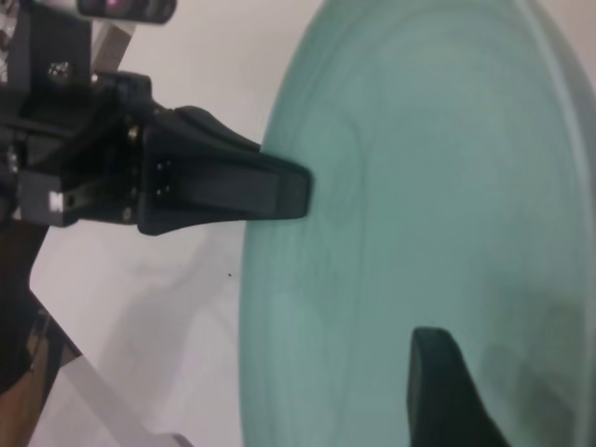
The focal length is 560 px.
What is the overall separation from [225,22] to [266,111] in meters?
0.155

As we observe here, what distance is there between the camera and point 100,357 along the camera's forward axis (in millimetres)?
610

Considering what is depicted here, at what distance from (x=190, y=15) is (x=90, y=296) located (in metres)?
0.350

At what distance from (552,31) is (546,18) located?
0.012 metres

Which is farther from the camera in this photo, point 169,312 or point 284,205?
point 169,312

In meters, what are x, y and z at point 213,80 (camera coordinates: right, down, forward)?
(-0.083, -0.155, 0.596)

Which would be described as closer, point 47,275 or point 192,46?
point 192,46

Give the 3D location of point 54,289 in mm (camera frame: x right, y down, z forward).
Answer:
(-308, 79, 738)

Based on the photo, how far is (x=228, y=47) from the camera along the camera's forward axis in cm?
59.5

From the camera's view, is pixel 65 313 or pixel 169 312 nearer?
pixel 169 312

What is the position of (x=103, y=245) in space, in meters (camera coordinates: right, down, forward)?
(-0.226, 0.021, 0.679)

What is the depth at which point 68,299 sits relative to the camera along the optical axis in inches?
27.61

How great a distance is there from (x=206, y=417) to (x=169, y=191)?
271 millimetres

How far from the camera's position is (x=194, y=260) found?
540 millimetres

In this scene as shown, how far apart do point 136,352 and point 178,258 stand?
0.335ft

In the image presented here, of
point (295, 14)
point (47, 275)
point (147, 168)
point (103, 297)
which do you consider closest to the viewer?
point (147, 168)

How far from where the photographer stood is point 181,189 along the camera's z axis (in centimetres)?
25.8

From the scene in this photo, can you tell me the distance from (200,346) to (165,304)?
0.254 ft

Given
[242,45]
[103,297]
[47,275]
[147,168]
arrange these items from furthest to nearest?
[47,275], [103,297], [242,45], [147,168]

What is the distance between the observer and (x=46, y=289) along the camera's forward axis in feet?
2.476

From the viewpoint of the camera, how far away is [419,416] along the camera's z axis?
90 millimetres

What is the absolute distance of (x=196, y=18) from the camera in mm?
660

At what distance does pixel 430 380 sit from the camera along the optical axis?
0.100 meters
